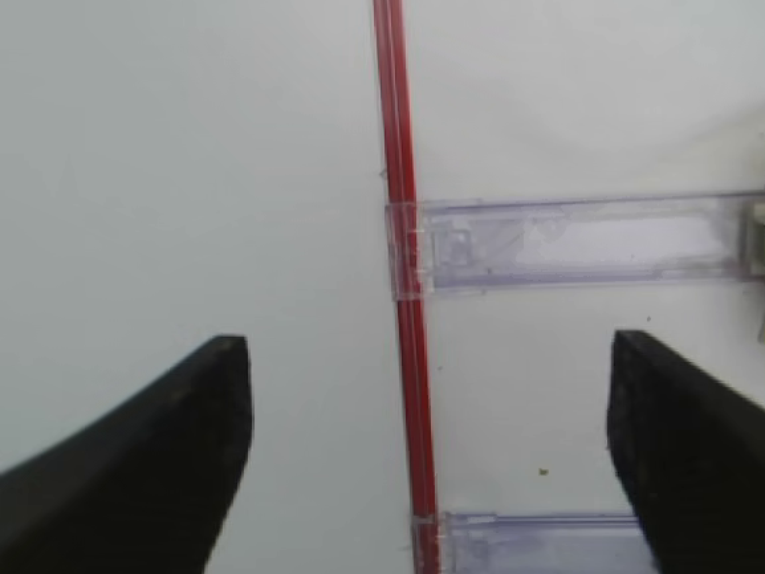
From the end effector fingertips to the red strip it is 16.2 cm.
